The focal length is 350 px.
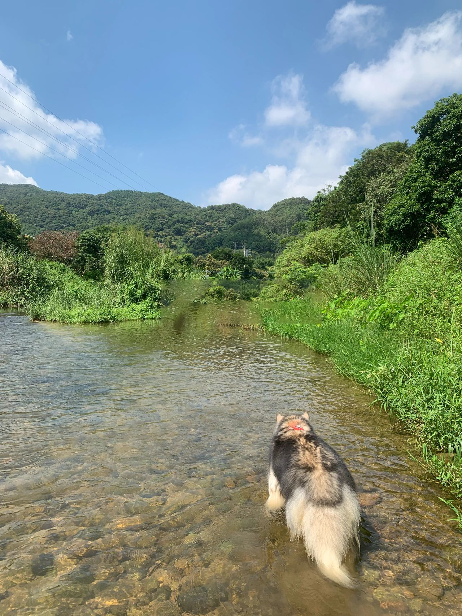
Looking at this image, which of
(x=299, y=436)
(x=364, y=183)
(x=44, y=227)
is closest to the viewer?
(x=299, y=436)

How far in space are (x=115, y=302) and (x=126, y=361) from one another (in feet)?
31.6

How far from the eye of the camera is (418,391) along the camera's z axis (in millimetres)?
4168

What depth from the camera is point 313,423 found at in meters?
4.65

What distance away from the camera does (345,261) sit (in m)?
13.5

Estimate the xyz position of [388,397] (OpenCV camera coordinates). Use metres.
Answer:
(2.06, 1.17, 4.61)

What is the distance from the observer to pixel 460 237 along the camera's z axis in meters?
7.00

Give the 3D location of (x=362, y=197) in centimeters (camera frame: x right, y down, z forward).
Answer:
(1335, -1122, 3575)

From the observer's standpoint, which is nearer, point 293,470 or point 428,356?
point 293,470

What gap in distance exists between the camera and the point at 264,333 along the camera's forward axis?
12.2m

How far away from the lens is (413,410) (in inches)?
171

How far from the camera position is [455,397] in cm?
369

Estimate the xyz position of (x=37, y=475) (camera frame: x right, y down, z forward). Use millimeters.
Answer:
(-1791, 1550, 3266)

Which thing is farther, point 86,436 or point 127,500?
point 86,436

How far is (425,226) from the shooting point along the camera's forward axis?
20.3m

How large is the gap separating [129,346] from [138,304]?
7.68 m

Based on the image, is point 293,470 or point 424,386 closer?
point 293,470

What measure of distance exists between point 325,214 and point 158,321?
2987 centimetres

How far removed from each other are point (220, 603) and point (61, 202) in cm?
8418

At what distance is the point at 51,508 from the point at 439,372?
13.5 ft

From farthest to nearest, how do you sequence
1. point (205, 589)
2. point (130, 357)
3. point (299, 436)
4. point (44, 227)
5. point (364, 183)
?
point (44, 227), point (364, 183), point (130, 357), point (299, 436), point (205, 589)

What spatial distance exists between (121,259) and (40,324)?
703cm

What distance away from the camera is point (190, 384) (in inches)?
250
